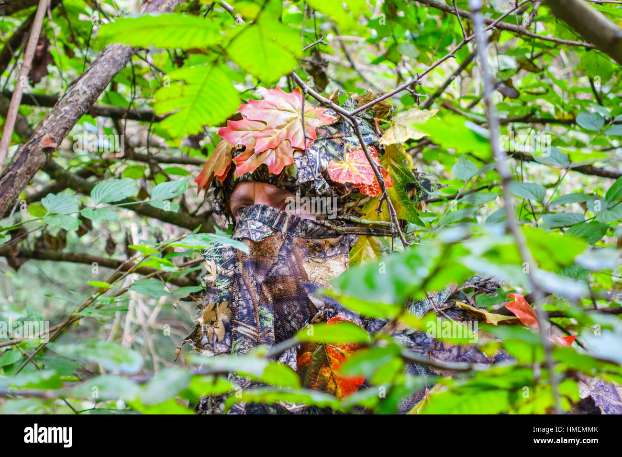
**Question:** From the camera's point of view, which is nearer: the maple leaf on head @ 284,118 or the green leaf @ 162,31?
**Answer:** the green leaf

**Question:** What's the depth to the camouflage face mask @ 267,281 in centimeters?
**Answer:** 97.3 cm

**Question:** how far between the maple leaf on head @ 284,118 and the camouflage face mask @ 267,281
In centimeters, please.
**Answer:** 26.7 cm

